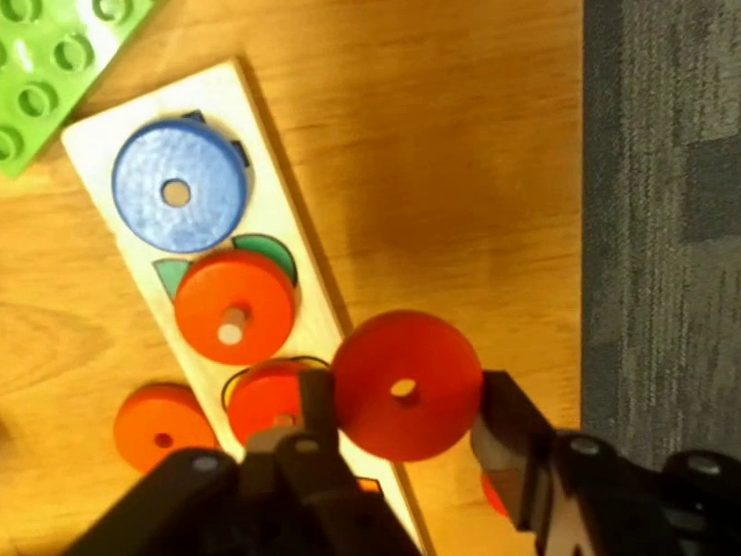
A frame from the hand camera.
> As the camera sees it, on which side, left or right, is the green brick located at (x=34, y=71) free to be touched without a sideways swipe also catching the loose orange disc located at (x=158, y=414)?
Left.
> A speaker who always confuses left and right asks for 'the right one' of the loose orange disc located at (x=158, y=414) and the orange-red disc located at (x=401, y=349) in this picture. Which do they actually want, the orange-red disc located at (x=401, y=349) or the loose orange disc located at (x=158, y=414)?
The loose orange disc.
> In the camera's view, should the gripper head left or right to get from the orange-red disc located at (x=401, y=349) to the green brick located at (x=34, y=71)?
Left.
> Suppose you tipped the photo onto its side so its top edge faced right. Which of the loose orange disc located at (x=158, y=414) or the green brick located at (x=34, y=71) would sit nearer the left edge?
The loose orange disc.
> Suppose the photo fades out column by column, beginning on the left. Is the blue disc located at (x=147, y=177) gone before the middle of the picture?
Yes.
